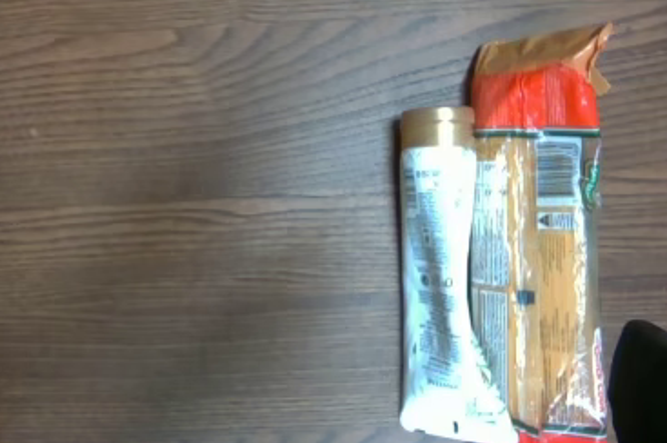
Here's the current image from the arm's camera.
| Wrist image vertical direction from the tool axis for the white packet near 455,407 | Down. |
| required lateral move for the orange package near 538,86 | Right. |
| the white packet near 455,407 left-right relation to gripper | Right. |
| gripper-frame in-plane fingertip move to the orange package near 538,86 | Right: 6.1 inches, then down: 2.2 inches. |
